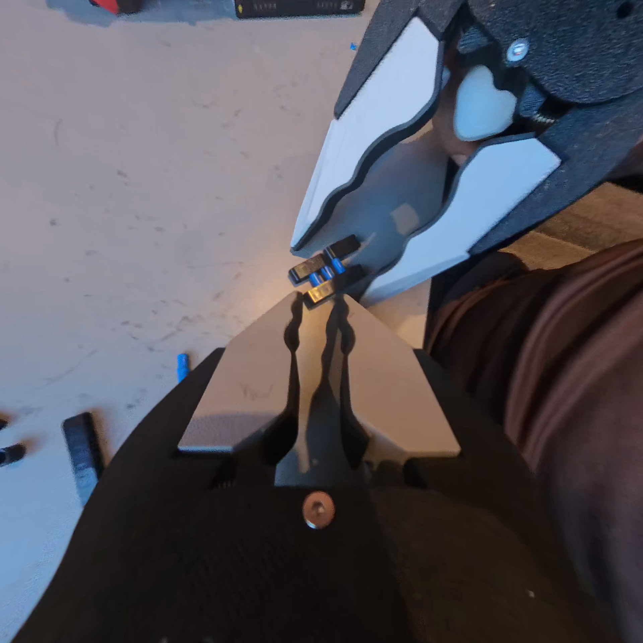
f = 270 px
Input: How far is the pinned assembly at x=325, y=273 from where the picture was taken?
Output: 0.157 meters
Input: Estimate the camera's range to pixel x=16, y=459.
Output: 0.115 meters
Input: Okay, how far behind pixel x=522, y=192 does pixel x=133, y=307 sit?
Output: 0.038 meters
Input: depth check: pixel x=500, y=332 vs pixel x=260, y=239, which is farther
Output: Pixel x=500, y=332
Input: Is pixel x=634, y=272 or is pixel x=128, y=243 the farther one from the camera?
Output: Pixel x=634, y=272
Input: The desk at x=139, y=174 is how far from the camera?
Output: 0.153 meters
